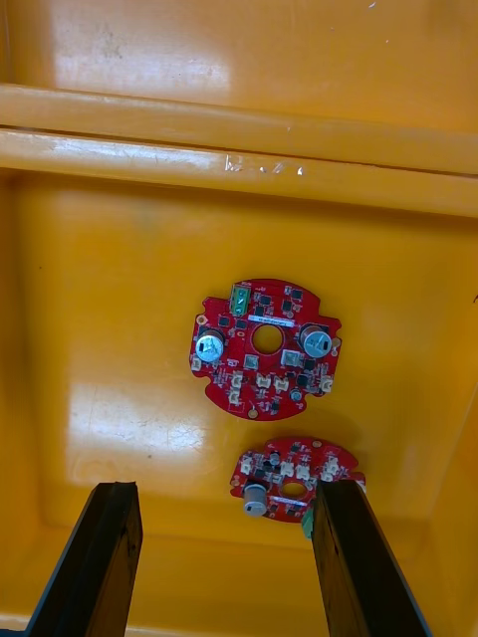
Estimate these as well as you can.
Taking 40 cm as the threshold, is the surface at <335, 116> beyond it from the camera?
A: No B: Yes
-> A: No
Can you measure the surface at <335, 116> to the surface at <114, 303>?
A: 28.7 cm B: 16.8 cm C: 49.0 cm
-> B: 16.8 cm
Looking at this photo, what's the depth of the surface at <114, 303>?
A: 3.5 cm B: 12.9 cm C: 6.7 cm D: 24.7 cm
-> D: 24.7 cm
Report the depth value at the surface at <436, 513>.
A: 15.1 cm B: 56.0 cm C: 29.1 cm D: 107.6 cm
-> C: 29.1 cm
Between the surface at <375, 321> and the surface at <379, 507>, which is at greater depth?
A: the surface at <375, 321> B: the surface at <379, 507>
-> B: the surface at <379, 507>
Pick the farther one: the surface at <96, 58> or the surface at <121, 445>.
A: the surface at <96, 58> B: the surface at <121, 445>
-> B: the surface at <121, 445>
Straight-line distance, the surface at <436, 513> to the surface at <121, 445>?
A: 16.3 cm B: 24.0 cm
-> B: 24.0 cm
